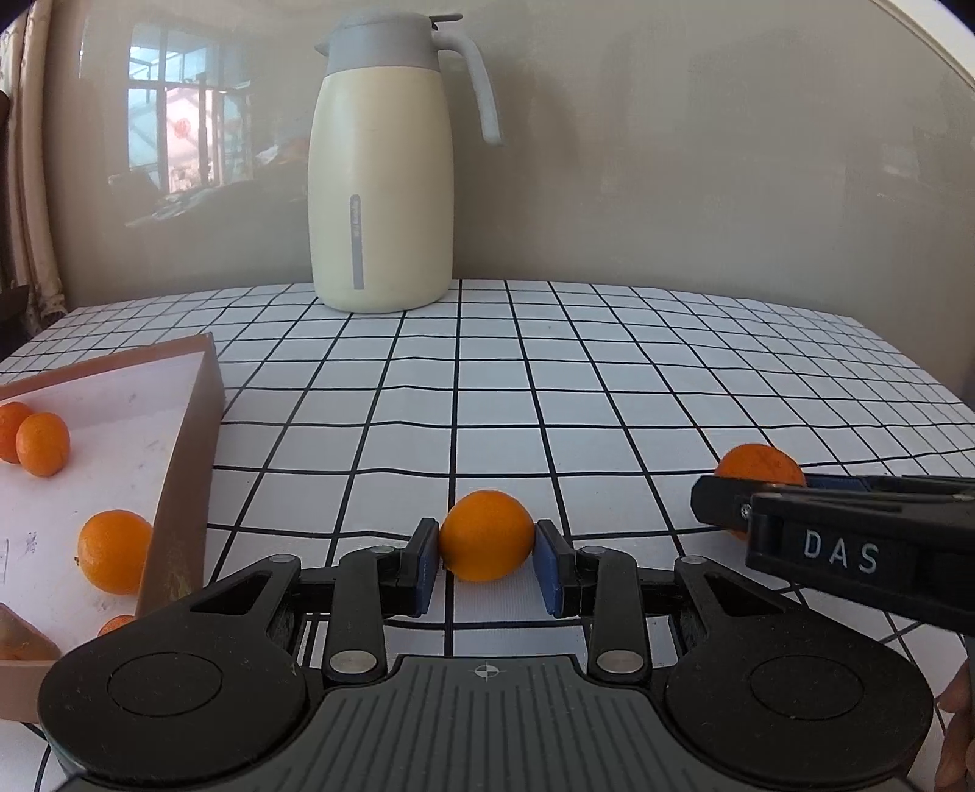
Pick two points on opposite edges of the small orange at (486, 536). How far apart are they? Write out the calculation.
Actual span ≈ 3.0 cm
Opposite edges: (486, 490), (486, 580)
Span in the image = 580 - 490 = 90 px
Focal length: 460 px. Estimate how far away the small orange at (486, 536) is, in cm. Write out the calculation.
Distance = focal length · actual span / span in the image = 460 · 3.0 / 90 = 15.3 cm
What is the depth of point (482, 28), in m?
0.347
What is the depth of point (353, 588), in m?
0.083
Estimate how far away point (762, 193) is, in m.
0.439
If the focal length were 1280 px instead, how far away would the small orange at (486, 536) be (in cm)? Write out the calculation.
Distance = focal length · actual span / span in the image = 1280 · 3.0 / 90 = 42.7 cm
